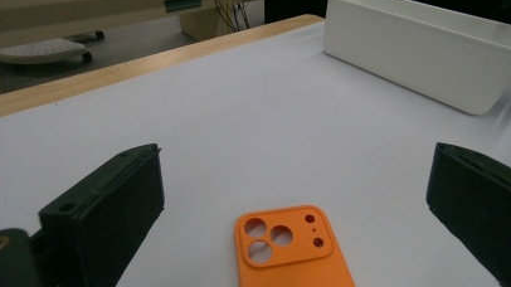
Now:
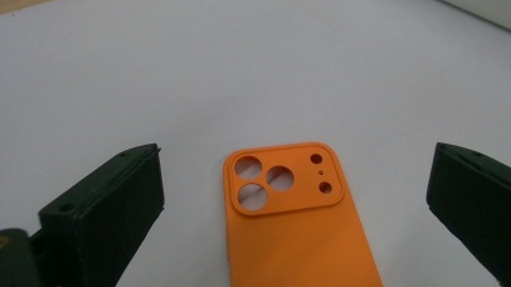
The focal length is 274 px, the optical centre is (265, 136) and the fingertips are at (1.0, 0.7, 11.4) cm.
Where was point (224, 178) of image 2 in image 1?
[235, 236]
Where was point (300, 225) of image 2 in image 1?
[299, 275]
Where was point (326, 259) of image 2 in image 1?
out of view
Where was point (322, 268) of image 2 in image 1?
out of view
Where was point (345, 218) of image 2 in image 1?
[336, 267]
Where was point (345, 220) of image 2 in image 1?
[336, 269]
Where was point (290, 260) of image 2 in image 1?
out of view
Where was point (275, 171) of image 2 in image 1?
[277, 230]
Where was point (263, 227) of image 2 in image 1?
[269, 277]
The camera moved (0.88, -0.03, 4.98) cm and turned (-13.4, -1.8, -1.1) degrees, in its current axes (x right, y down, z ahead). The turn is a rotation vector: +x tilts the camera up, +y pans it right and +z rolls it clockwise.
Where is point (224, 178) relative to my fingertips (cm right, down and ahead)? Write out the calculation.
In image 1: (235, 236)
Lens distortion: small
Without the rotation = (235, 236) rotated by (13.4, 1.8, 1.1) degrees = (244, 167)
Disparity in x = 244 − 224 = 20 px
Pixels from centre = 244 − 265 = -21 px
Depth = (focal length × move right − pixels from centre × move ahead) / disparity = (274 × 0.88 − (-21) × 4.98) / 20 = (241.12 − (-104.58)) / 20 = 345.7 / 20 = 17.3 cm
Right of the camera = (x − centre x) × depth / focal length = (224 − 265) × 17.3 / 274 = -2.6 cm
Down from the camera = (y − centre y) × depth / focal length = (178 − 136) × 17.3 / 274 = 2.7 cm
From the fingertips = (right, down, depth) − fingertips = (-2.6, 2.7, 17.3) − (1.0, 0.7, 11.4) = (-3.6, 2.0, 5.9) cm
Between the fingers? no
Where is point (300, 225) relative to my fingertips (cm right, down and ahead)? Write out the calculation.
In image 1: (299, 275)
Lens distortion: small
Without the rotation = (299, 275) rotated by (13.4, 1.8, 1.1) degrees = (303, 203)
Disparity in y = 203 − 225 = -22 px
Pixels from centre = 203 − 136 = 67 px
Depth = (focal length × move down − pixels from centre × move ahead) / disparity = (274 × (-0.03) − 67 × 4.98) / (-22) = (-8.22 − 333.66) / (-22) = -341.88 / (-22) = 15.5 cm
Right of the camera = (x − centre x) × depth / focal length = (300 − 265) × 15.5 / 274 = 2.0 cm
Down from the camera = (y − centre y) × depth / focal length = (225 − 136) × 15.5 / 274 = 5.0 cm
From the fingertips = (right, down, depth) − fingertips = (2.0, 5.0, 15.5) − (1.0, 0.7, 11.4) = (1.0, 4.3, 4.1) cm
Between the fingers? no
